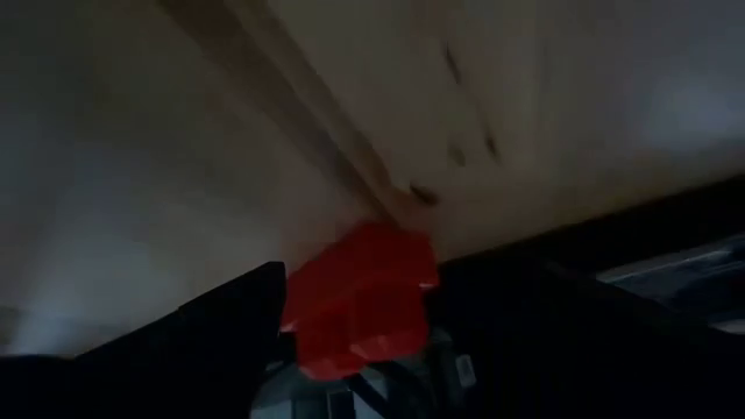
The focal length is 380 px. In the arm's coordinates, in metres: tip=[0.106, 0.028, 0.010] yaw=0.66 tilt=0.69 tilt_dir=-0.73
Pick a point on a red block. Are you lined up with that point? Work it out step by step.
Red block: at (362, 290)
Where the gripper would land if lowered straight down: (400, 211)
Gap right in the picture: about -0.015 m
Gap up in the picture: about -0.008 m
Picture right, in the arm's axes = (cos(yaw), sin(yaw)) = (cos(0.66), sin(0.66)) = (0.790, 0.613)
Picture up, in the arm's axes = (-sin(yaw), cos(yaw)) = (-0.613, 0.790)
Move = gap right * picture right + gap up * picture up = -0.015 * (0.790, 0.613) + (-0.008) * (-0.613, 0.790) = (-0.007, -0.016) m
Target = tip + move = (0.106, 0.028) + (-0.007, -0.016) = (0.099, 0.012) m
Length of the move = sqrt((-0.007)^2 + (-0.016)^2) = 0.017 m
Lined up (within 0.02 m)? 0.017 < 0.02, so yes
